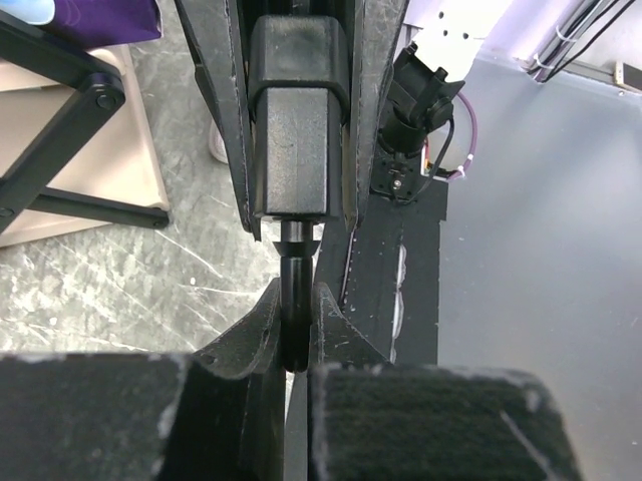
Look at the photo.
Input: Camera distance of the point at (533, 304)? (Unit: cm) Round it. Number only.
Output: 50
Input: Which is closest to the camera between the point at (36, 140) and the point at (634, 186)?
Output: point at (36, 140)
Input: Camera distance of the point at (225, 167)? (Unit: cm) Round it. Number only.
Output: 52
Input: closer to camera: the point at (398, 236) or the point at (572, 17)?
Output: point at (398, 236)
